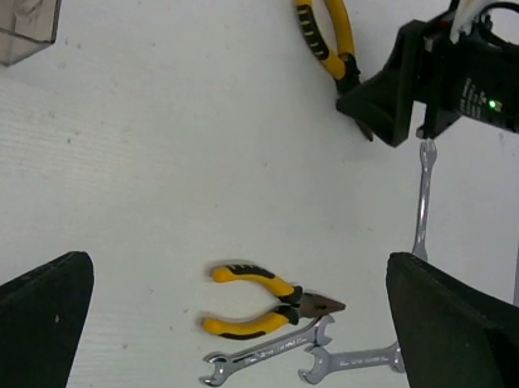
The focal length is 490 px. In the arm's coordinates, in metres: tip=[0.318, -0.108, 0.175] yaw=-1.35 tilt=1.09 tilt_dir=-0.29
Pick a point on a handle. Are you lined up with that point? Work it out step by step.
Handle: at (308, 25)
Spot straight below the gripper: (34, 236)
Offset right in the picture ≈ 0.221 m
Offset up in the picture ≈ 0.173 m
Picture right, in the arm's axes = (cos(yaw), sin(yaw)) = (cos(-1.35), sin(-1.35)) = (0.219, -0.976)
Picture up, in the arm's axes = (-sin(yaw), cos(yaw)) = (0.976, 0.219)
Move = offset right × picture right + offset up × picture up = 0.221 × (0.219, -0.976) + 0.173 × (0.976, 0.219) = (0.217, -0.178) m
New position = tip + move = (0.318, -0.108) + (0.217, -0.178) = (0.535, -0.286) m
Length of the move = √(0.217² + (-0.178)²) = 0.281 m
Lined up (within 0.02 m)? 0.281 ≥ 0.02, so no
